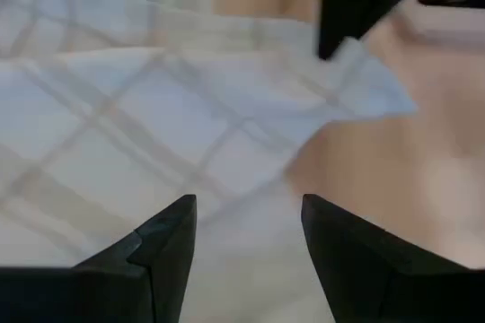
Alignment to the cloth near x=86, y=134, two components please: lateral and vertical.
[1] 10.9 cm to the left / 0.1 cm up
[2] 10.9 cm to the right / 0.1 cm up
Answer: [1]
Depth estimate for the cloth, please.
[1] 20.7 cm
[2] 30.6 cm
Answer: [1]
